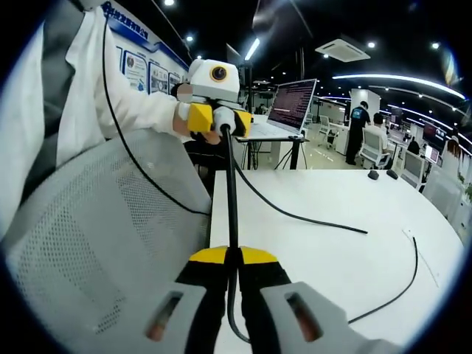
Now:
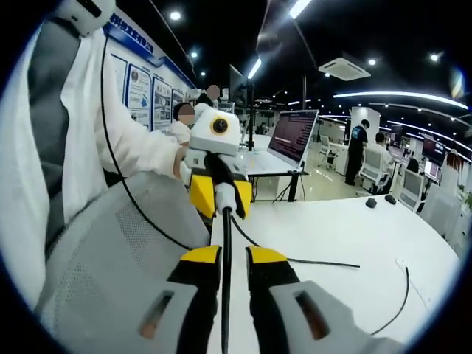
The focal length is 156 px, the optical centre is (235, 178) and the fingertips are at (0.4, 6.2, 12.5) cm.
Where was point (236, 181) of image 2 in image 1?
[236, 110]
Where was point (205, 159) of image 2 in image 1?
[204, 101]
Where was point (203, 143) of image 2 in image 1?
[202, 90]
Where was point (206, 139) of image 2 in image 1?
[206, 86]
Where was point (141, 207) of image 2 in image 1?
[140, 164]
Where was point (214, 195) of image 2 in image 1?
[212, 115]
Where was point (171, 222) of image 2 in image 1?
[172, 184]
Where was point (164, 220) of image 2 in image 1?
[165, 182]
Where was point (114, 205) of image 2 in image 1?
[111, 156]
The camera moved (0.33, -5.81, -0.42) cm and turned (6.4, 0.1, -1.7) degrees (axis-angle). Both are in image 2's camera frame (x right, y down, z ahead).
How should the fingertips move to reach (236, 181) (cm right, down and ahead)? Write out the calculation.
Match in image 1: (236, 110)
Lens distortion: small
Corrected for the turn = (236, 110) rotated by (-6.4, -0.1, 1.7) degrees = (237, 130)
Shift in y = 130 - 181 = -51 px
Pixels from centre = 130 - 178 = -48 px
Depth = (focal length * move down - pixels from centre * move ahead) / shift = (156 * (-5.81) - (-48) * (-0.42)) / (-51) = (-906.36 - 20.16) / (-51) = -926.52 / (-51) = 18.2 cm
Right of the camera = (x - centre x) * depth / focal length = (236 - 235) * 18.2 / 156 = 0.1 cm
Down from the camera = (y - centre y) * depth / focal length = (181 - 178) * 18.2 / 156 = 0.3 cm
Offset = (right, down, depth) - fingertips = (0.1, 0.3, 18.2) - (0.4, 6.2, 12.5) = (-0.3, -5.9, 5.7) cm
If I closed now, would that point be between the fingertips? no
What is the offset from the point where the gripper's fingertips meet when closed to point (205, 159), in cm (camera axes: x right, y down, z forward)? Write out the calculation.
Match in image 1: (204, 101)
Lens distortion: too large to triangulate
Estimated depth: about 20.8 cm
Right of the camera = (x - centre x) * depth / focal length = (205 - 235) * 20.8 / 156 = -4.0 cm
Down from the camera = (y - centre y) * depth / focal length = (159 - 178) * 20.8 / 156 = -2.5 cm
Offset = (right, down, depth) - fingertips = (-4.0, -2.5, 20.8) - (0.4, 6.2, 12.5) = (-4.4, -8.7, 8.3) cm
If I closed now, would that point be between the fingertips? no
